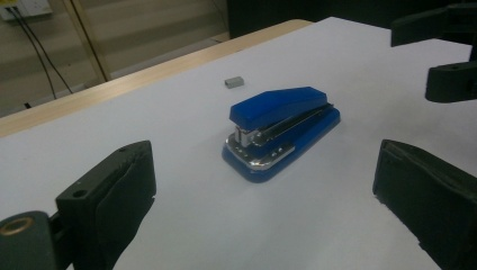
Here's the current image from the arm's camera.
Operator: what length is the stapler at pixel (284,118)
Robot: 11.6 cm.
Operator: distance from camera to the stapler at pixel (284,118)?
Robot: 21.5 cm.
